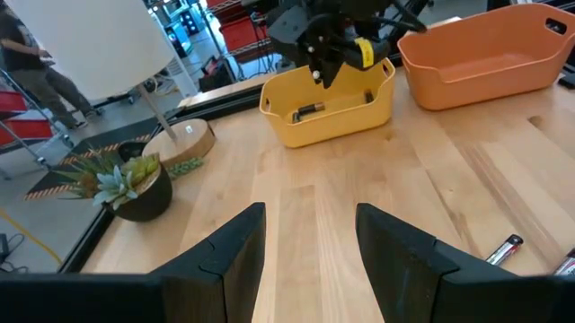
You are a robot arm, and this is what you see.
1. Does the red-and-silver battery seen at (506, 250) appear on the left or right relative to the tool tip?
Right.
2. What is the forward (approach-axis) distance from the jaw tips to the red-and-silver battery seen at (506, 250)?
The red-and-silver battery seen at (506, 250): 0.115 metres.
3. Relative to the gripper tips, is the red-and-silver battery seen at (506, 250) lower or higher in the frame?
The red-and-silver battery seen at (506, 250) is lower in the frame.
